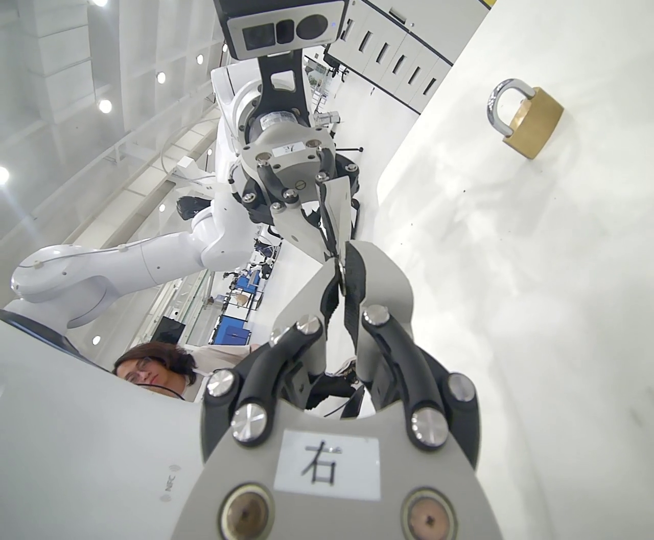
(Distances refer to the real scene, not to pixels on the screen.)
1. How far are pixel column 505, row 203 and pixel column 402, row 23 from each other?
1.849 m
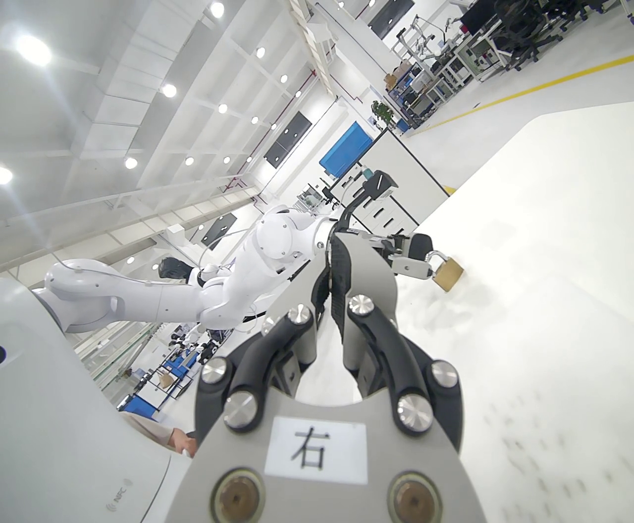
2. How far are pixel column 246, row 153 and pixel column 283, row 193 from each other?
1.512 m
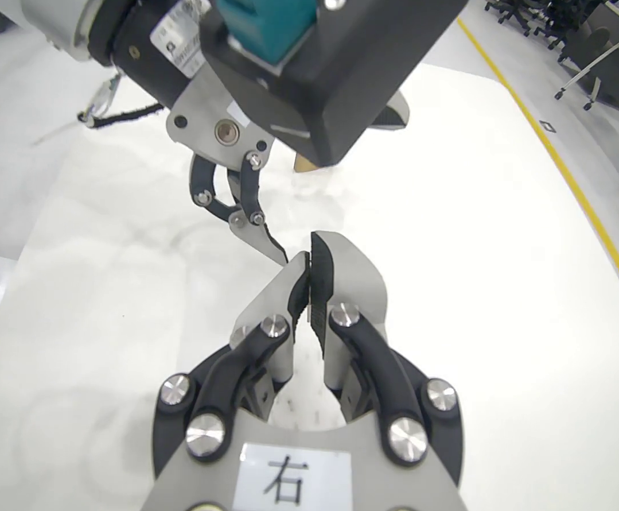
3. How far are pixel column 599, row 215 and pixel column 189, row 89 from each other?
2.397 m
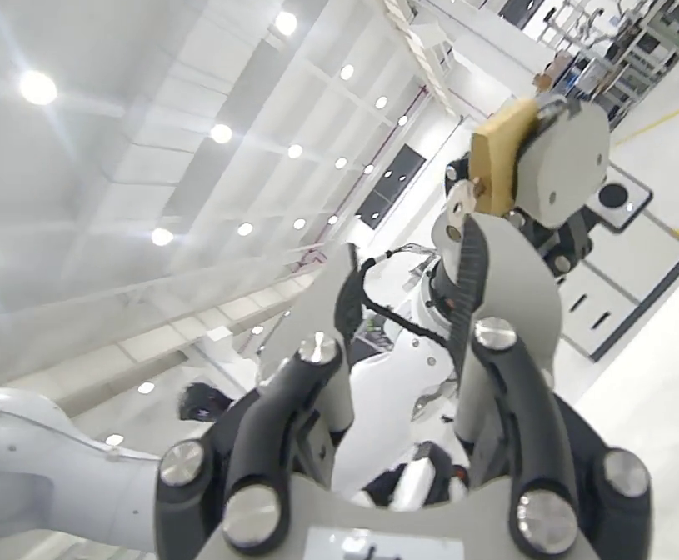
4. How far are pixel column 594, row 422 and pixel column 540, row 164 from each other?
0.408 m
